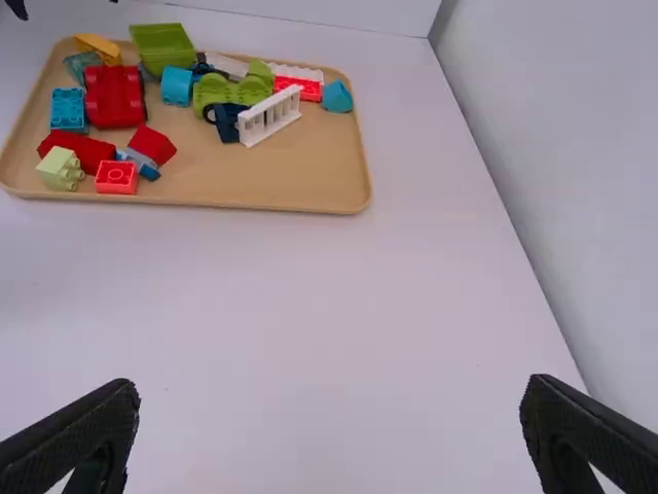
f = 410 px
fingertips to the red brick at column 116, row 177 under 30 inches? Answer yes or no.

Yes

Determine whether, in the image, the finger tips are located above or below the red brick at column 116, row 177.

Below

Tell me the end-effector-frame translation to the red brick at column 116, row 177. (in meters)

0.213 to the left, 0.034 down, 0.317 forward

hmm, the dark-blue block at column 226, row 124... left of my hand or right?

left

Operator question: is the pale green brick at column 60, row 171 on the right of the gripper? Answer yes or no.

No

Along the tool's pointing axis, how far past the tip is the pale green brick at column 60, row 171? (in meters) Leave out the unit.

0.294

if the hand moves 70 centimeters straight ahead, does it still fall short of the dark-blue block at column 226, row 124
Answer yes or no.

No

